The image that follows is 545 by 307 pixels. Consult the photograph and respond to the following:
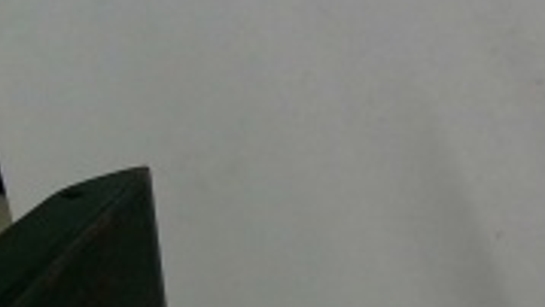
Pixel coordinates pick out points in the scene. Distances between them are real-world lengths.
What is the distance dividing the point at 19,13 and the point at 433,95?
0.171 metres

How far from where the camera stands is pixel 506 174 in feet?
0.730

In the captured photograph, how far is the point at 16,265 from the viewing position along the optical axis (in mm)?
74

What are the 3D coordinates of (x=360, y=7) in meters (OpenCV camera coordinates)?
(0.035, -0.056, 0.253)

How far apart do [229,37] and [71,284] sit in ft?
0.645

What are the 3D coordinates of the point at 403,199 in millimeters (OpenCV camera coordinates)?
(47, 16, 230)

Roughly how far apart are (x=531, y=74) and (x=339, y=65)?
7.1 centimetres

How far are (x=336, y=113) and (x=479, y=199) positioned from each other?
2.41 inches

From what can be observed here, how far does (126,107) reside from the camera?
10.52 inches

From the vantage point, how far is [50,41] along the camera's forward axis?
0.283 m

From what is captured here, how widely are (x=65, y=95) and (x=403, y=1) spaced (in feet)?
0.445

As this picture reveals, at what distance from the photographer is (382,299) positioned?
223 mm

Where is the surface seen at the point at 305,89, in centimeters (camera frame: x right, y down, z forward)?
(1.4, -2.4, 25.0)

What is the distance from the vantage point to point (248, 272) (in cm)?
23.8

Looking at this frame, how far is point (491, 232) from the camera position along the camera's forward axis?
8.62 inches

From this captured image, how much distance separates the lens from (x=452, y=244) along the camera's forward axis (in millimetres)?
222

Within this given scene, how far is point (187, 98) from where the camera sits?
0.261m

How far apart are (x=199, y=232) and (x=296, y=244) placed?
3.6 cm
